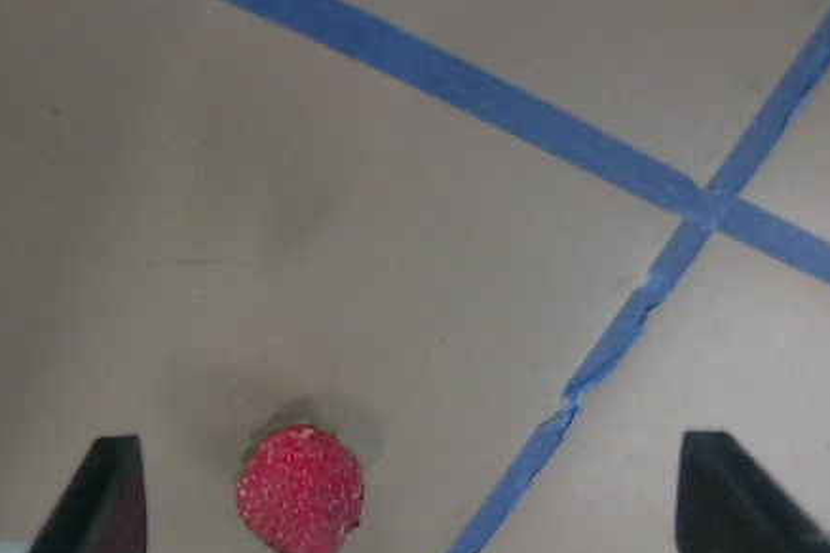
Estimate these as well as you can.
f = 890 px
Quick check: width of the loose strawberry near (x=302, y=493), in cm? Tell me briefly. Answer: About 3.2 cm, judging by the image.
Depth estimate for the table near (x=6, y=126), please. Give it in cm. Tell me briefly. Answer: Somewhere near 18.1 cm.
In this picture, how far from the camera is the loose strawberry near (x=302, y=493), in cm? Tell me briefly. Answer: 20.9 cm or so.
